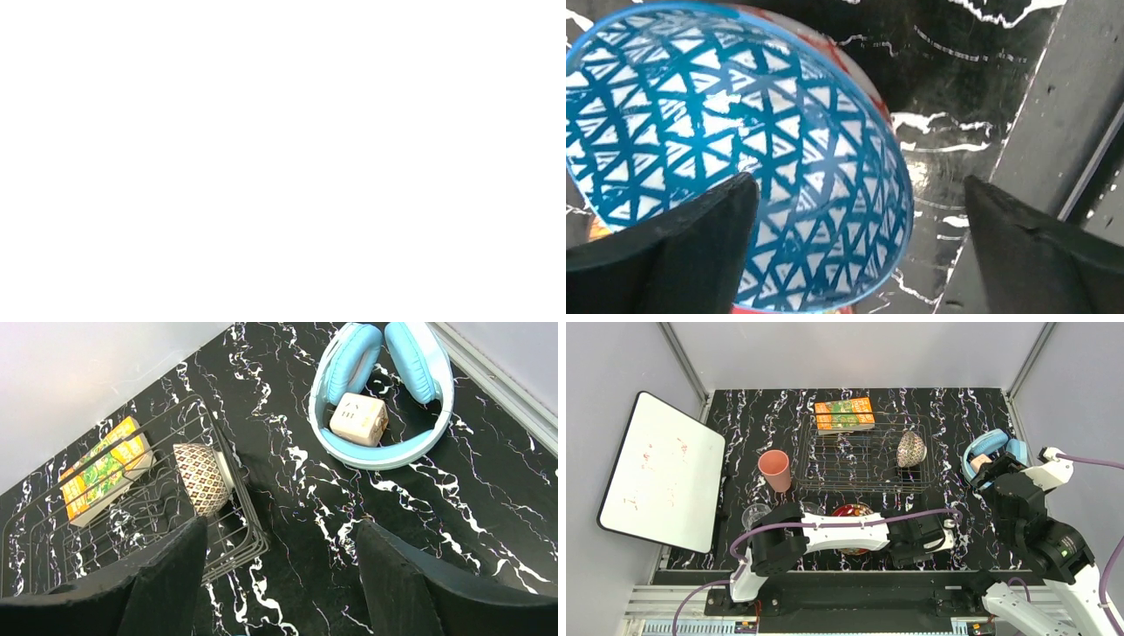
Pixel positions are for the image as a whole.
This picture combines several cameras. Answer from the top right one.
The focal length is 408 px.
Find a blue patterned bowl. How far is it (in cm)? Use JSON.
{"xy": [730, 158], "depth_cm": 17.6}
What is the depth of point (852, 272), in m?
0.145
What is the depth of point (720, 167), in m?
0.176
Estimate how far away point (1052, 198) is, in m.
0.185
